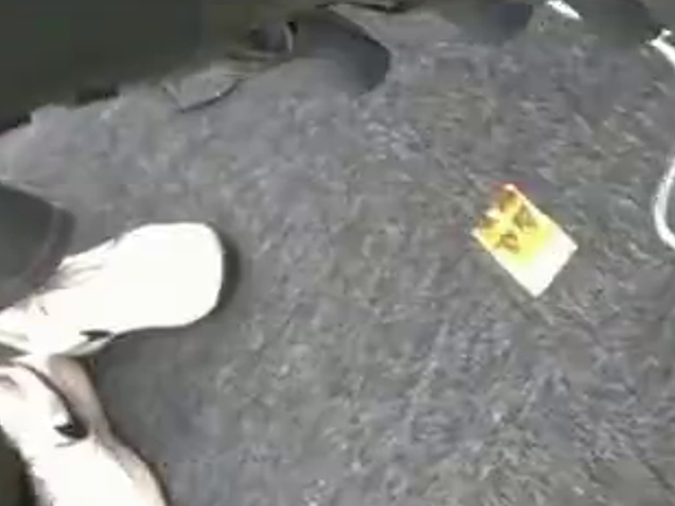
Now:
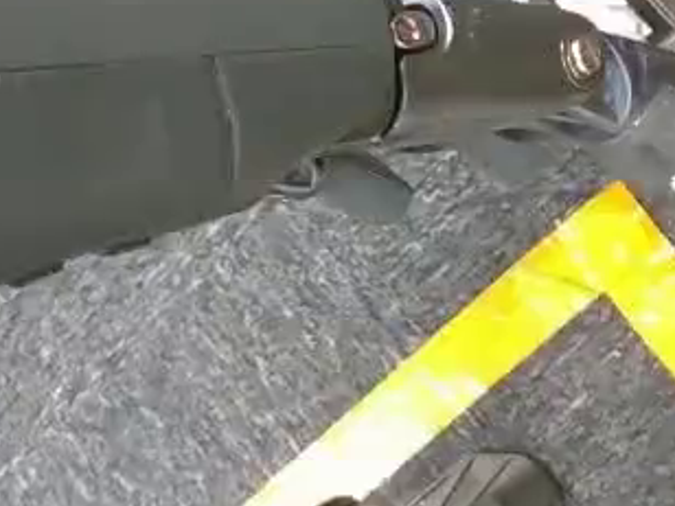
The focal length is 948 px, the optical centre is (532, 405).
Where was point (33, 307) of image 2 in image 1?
out of view
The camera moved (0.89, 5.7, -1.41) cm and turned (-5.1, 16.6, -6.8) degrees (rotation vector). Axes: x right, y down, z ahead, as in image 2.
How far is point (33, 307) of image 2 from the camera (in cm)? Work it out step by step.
Same point in image 1: out of view, so can't triangulate
Estimated depth ≈ 65.7 cm
